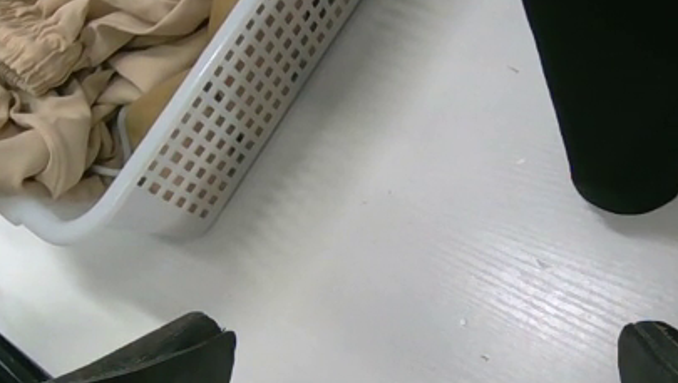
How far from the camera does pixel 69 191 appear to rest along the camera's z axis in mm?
446

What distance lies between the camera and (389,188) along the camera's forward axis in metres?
0.431

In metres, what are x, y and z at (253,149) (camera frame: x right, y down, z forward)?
(-0.053, -0.026, 0.478)

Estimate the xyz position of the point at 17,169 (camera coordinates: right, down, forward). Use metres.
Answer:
(-0.172, -0.011, 0.418)

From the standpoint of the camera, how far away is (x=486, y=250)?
15.08 inches

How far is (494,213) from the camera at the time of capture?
389 mm

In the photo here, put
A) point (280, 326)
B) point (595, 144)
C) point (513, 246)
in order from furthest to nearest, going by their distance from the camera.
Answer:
1. point (280, 326)
2. point (513, 246)
3. point (595, 144)

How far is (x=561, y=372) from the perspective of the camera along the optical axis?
1.099ft

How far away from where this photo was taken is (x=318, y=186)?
45.8 centimetres

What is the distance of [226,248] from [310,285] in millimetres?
73

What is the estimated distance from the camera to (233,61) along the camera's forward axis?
41.1 cm

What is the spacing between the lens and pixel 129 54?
0.473 meters

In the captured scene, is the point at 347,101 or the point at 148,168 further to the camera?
the point at 347,101

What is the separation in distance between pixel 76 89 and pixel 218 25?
0.102m

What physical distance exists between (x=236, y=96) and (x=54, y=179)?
0.361 ft

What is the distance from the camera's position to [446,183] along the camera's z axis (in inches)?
16.22

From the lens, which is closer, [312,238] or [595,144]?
[595,144]

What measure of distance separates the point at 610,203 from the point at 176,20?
0.271 m

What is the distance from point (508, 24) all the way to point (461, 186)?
0.352 feet

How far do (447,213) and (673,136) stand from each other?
13.0 centimetres

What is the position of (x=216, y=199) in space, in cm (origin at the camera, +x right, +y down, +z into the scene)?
(-7.5, 0.6, 47.4)

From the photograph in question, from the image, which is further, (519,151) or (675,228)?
(519,151)

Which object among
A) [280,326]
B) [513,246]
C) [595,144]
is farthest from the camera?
[280,326]
